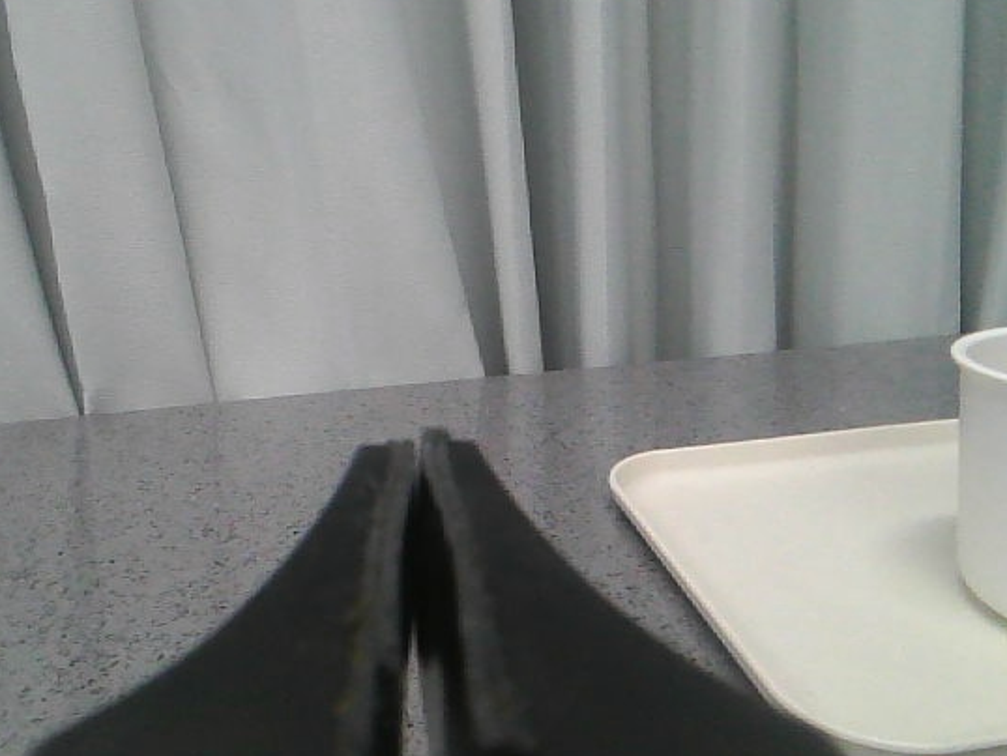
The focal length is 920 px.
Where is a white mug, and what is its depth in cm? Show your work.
Position in the image: (981, 354)
Endpoints: (981, 332), (981, 599)
Apparent size = 599 - 332 = 267 px
Actual size ≈ 9.3 cm
Distance from the camera = focal length · actual size / apparent size = 920 · 9.3 / 267 = 32.0 cm
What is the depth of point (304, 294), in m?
0.64
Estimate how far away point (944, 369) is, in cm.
58.7
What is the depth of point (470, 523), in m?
0.10
